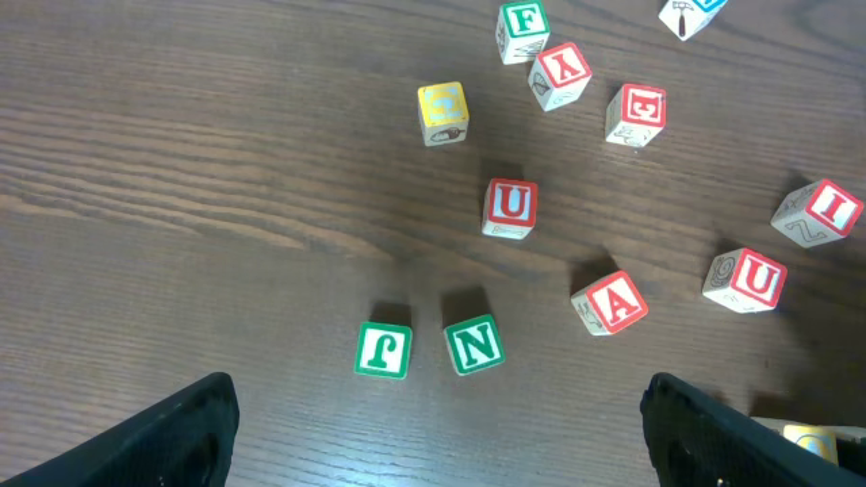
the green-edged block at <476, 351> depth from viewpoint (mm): 256
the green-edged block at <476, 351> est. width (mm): 31
